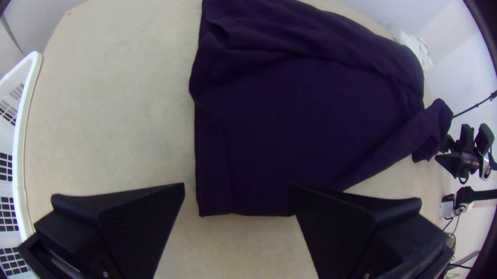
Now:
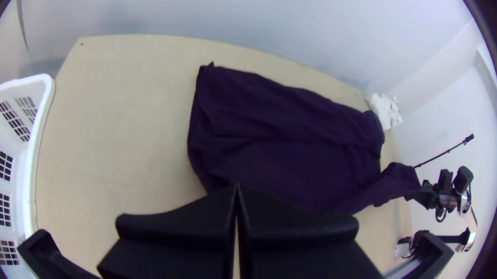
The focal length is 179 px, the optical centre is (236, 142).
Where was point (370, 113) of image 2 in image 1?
[406, 47]
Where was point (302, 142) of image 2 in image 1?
[346, 66]
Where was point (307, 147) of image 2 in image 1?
[352, 72]
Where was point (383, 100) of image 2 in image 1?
[412, 40]
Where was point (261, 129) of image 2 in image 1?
[296, 44]
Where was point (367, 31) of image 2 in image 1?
out of view
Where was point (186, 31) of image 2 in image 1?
out of view
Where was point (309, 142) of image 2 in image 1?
[353, 67]
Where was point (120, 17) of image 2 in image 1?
out of view
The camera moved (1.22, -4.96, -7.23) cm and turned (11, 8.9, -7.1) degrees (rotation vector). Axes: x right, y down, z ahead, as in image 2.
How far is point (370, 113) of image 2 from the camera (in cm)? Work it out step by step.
Match in image 1: (406, 47)
Lens distortion: too large to triangulate
Estimated depth ≈ 42.0 cm
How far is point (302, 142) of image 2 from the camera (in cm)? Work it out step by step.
Match in image 1: (346, 66)
Lens distortion: too large to triangulate
Estimated depth ≈ 32.0 cm
